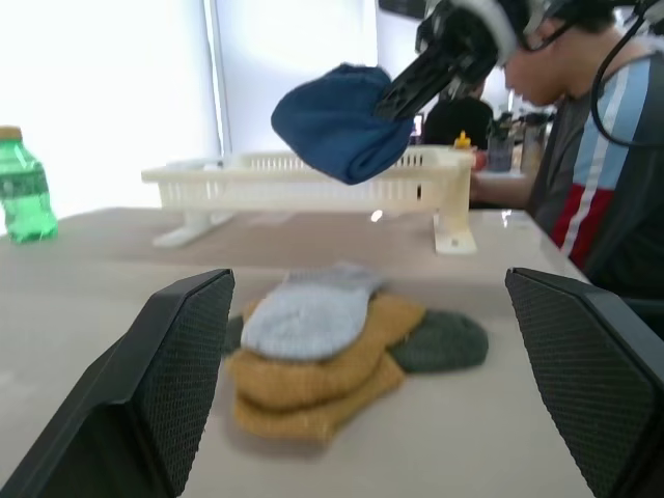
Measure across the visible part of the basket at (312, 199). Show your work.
Real span: about 36.6 cm
Opposite edges: (161, 199), (468, 199)
Span in pixels = 468 - 161 = 307 px
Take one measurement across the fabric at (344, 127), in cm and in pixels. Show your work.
Real span: about 7.7 cm
Opposite edges: (318, 79), (371, 176)
Span in pixels = sqrt((371 - 318)^2 + (176 - 79)^2) = 111 px
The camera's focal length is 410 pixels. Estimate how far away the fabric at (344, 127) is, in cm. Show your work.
Depth = focal length * real span / span in pixels = 410 * 7.7 / 111 = 28.4 cm
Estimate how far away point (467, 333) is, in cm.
27.4
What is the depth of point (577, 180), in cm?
68.4
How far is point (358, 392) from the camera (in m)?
0.22
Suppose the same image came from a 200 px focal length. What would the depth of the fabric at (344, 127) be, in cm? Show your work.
Depth = focal length * real span / span in pixels = 200 * 7.7 / 111 = 13.9 cm
